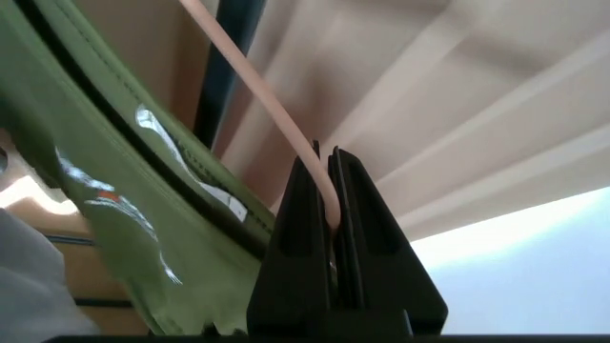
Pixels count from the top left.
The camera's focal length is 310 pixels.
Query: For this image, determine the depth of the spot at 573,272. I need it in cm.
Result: 67
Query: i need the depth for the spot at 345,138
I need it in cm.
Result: 58
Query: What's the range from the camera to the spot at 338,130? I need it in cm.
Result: 55
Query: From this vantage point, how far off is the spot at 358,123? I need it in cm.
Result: 53
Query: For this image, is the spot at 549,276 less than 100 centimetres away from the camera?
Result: Yes.
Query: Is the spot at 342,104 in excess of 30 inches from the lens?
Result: No.
